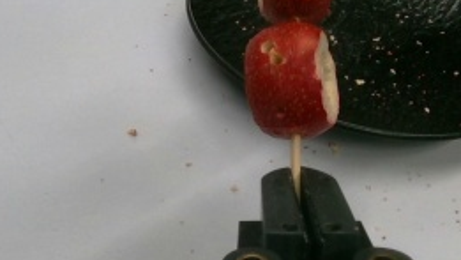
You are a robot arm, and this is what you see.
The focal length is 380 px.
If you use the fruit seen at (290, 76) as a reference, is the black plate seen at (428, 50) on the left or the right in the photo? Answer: right
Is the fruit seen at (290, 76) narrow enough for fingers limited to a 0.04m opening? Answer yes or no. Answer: yes
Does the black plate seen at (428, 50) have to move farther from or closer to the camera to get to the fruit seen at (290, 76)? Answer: closer
